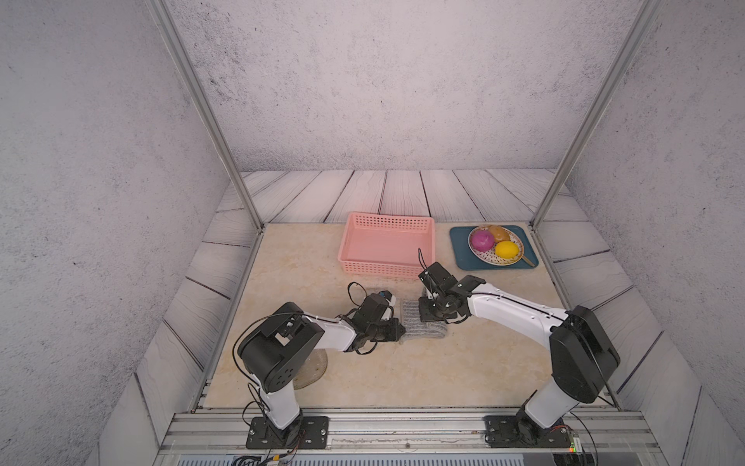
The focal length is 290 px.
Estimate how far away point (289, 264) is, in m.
1.111
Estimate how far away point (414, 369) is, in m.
0.855
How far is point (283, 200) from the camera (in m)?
1.189
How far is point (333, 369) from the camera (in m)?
0.857
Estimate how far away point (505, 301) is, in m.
0.560
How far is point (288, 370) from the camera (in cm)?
48.6
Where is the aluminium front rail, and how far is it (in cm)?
(436, 433), 75.7 cm
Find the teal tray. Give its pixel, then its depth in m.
(459, 236), 1.177 m
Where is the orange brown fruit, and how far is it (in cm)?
(498, 233), 111.8 cm
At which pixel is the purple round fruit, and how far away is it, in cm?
(481, 239), 108.9 cm
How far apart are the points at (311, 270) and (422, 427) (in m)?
0.624
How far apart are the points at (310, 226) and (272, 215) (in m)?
0.170
